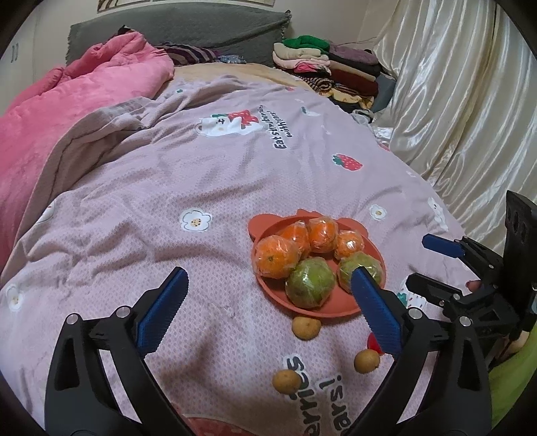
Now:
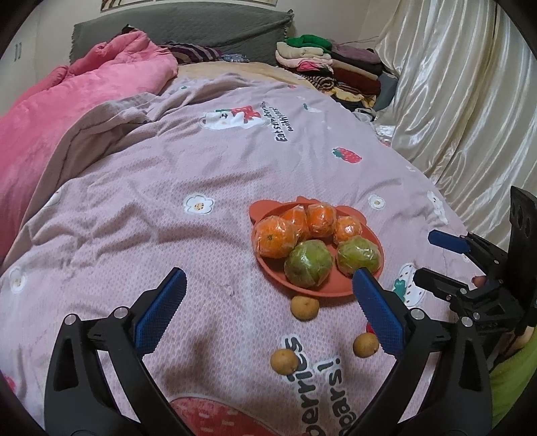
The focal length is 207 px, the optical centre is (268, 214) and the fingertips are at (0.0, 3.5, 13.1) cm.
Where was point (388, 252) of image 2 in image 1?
[390, 264]
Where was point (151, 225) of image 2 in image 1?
[147, 244]
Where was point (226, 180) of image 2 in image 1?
[223, 193]
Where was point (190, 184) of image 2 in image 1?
[186, 198]
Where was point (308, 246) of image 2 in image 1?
[310, 266]
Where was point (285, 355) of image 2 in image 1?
[287, 376]
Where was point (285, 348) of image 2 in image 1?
[288, 369]
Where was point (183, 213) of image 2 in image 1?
[180, 230]
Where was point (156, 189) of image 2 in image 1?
[151, 204]
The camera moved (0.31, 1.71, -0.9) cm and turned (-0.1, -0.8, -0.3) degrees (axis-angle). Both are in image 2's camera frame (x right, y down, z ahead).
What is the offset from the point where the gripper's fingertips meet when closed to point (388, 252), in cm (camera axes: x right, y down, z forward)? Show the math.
Same point in image 1: (390, 264)
Lens distortion: too large to triangulate
Estimated depth ≈ 23.9 cm
Right of the camera ≈ 15.9 cm
Down from the camera ≈ 5.0 cm
Offset = (right, down, depth) - fingertips = (15.9, 5.0, 23.9) - (0.0, 3.5, 13.1) = (15.9, 1.5, 10.8) cm
Between the fingers? no
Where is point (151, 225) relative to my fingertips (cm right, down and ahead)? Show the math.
Same point in image 1: (147, 244)
Lens distortion: too large to triangulate
Estimated depth ≈ 18.9 cm
Right of the camera ≈ -12.0 cm
Down from the camera ≈ 1.1 cm
Offset = (right, down, depth) - fingertips = (-12.0, 1.1, 18.9) - (0.0, 3.5, 13.1) = (-12.0, -2.4, 5.8) cm
Between the fingers? no
